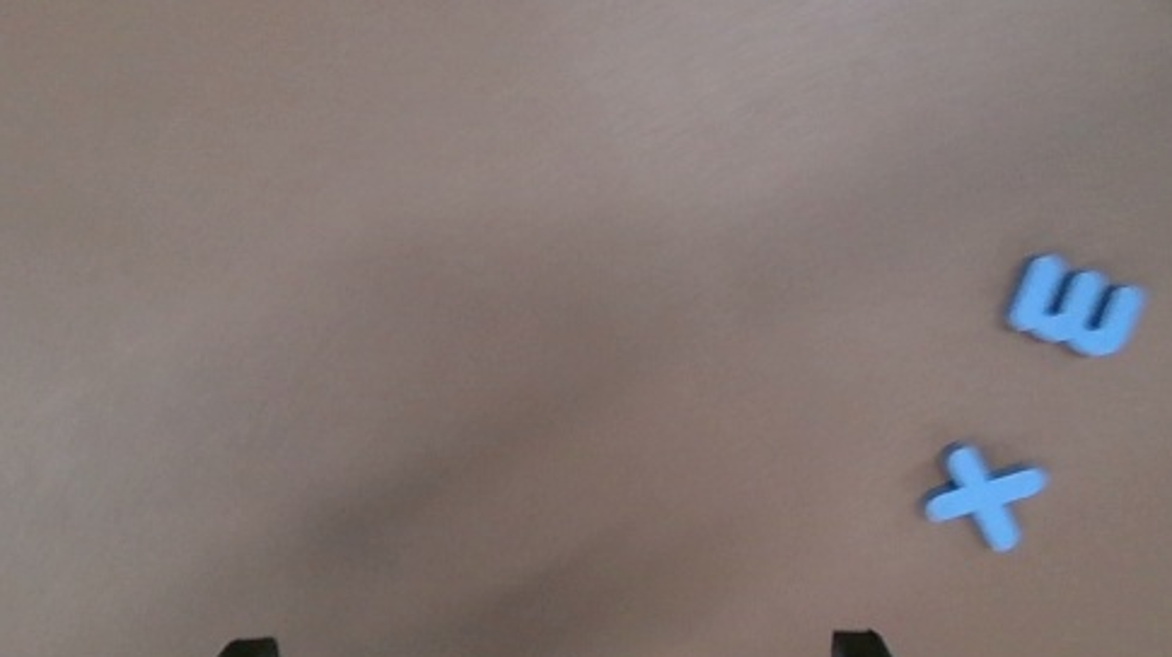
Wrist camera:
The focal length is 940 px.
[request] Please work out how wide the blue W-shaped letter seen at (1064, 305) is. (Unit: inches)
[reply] 0.9 inches
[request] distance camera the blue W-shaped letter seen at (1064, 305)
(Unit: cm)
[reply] 29.0 centimeters
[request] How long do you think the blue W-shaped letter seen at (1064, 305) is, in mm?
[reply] 38 millimeters
